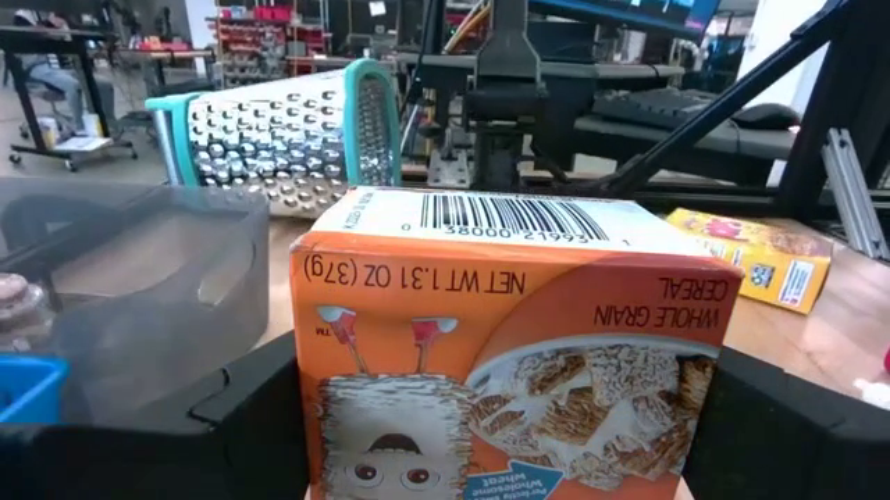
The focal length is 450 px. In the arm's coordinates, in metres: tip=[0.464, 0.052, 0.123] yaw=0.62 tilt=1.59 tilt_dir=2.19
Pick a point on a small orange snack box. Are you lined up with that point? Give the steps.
Small orange snack box: pixel (511, 318)
Where the gripper would land, going straight down: (490, 332)
Offset right in the picture ~ 0.000 m
Offset up in the picture ~ -0.033 m (measured in the arm's xy plane; from this camera angle, the point appears above the landing spot)
Picture right, in the arm's axes = (cos(yaw), sin(yaw)) = (cos(0.62), sin(0.62)) = (0.814, 0.581)
Picture up, in the arm's axes = (-sin(yaw), cos(yaw)) = (-0.581, 0.814)
Move = offset right * picture right + offset up * picture up = 0.000 * (0.814, 0.581) + (-0.033) * (-0.581, 0.814) = (0.019, -0.027) m
Goal = tip + move = (0.464, 0.052) + (0.019, -0.027) = (0.483, 0.025) m
Length of the move = sqrt(0.019**2 + (-0.027)**2) = 0.033 m
Lined up (within 0.02 m)? 0.033 >= 0.02, so no
